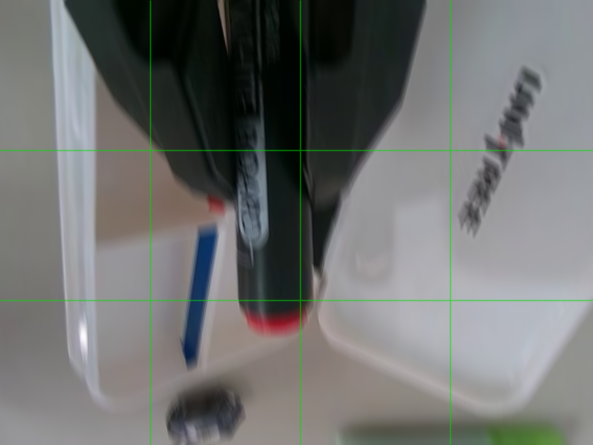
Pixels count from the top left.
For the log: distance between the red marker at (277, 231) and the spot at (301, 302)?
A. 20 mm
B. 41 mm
A.
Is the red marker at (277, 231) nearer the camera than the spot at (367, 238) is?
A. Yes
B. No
A.
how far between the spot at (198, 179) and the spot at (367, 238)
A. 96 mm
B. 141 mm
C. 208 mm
A.
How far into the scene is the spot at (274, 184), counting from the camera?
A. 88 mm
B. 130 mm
A.
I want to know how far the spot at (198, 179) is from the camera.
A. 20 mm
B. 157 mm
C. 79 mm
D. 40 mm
C.
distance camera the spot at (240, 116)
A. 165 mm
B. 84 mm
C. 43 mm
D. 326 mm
B.
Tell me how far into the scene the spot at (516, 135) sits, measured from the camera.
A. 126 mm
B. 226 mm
A.
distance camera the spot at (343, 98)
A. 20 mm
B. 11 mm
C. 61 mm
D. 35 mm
C.
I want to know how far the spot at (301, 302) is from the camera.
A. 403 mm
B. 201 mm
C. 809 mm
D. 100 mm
D.
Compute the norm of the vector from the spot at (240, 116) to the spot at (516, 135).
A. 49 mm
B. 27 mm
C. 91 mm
C.
